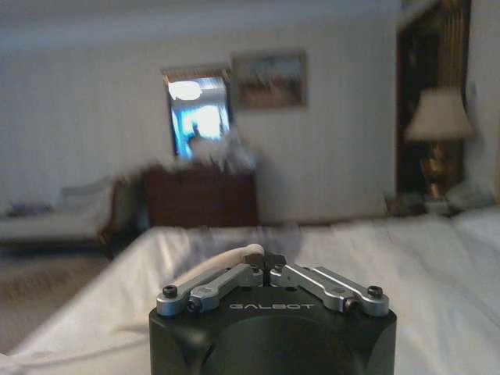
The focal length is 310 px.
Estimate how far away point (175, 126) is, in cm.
349.6
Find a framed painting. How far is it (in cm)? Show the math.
Pixel: (267, 78)
Edges: (235, 83), (305, 78)
Size in the image = √((305 − 235)² + (83 − 78)²) = 70 px
Physical size ≈ 77.4 cm
Depth = focal length × physical size / size in the image = 310 × 77.4 / 70 = 342.8 cm
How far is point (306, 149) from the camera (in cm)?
350.1
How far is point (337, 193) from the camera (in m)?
3.569
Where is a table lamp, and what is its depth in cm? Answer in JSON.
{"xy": [437, 117], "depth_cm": 201.5}
